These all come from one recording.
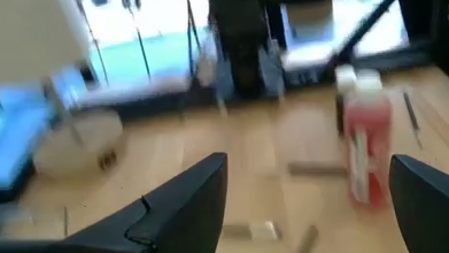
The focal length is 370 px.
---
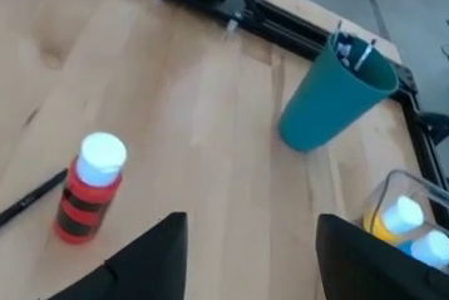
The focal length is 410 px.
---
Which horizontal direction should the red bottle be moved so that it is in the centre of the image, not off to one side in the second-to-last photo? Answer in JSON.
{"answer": "left"}
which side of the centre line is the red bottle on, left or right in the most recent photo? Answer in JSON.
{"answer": "left"}
